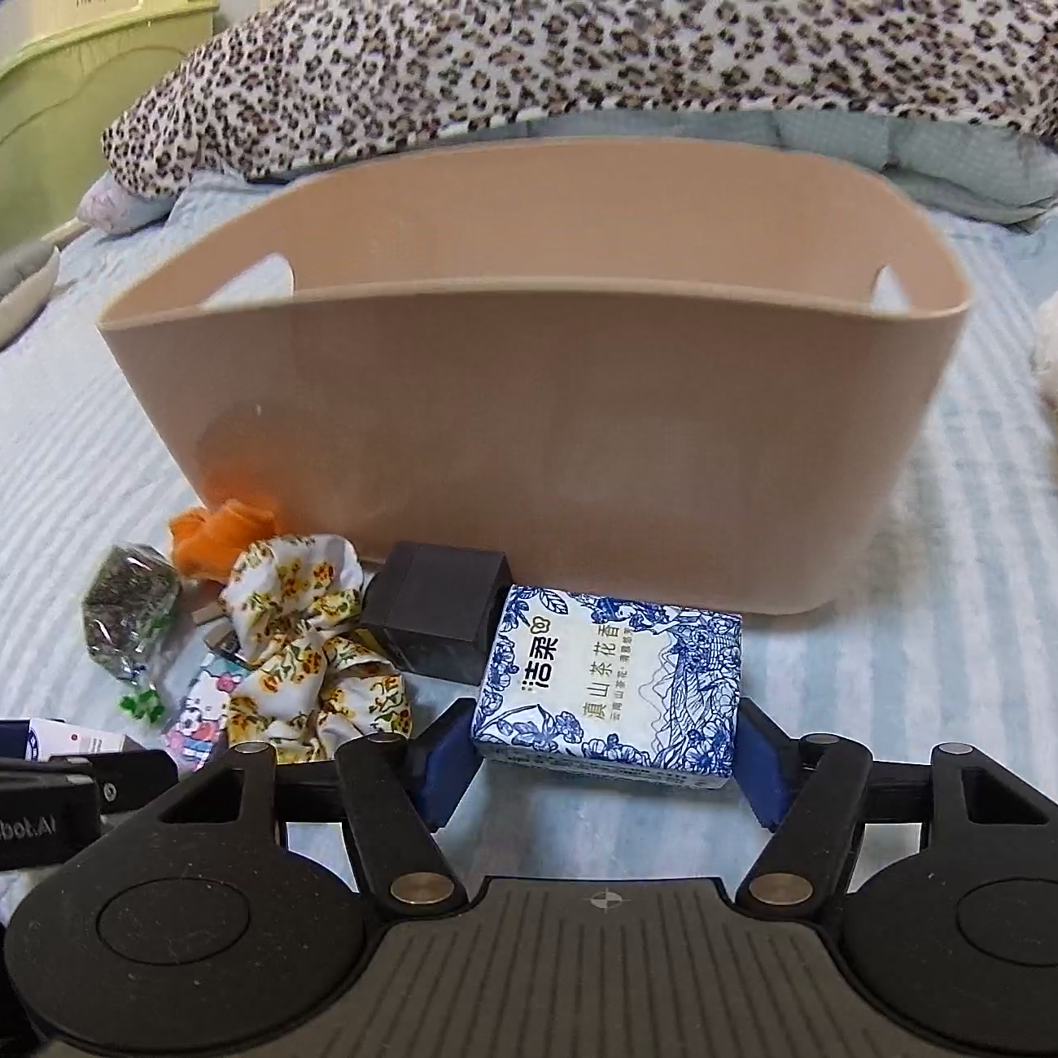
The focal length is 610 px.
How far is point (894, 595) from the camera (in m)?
0.21
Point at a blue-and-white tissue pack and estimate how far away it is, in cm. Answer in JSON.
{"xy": [614, 692], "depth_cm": 13.0}
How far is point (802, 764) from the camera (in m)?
0.10
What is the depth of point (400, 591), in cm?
18.1
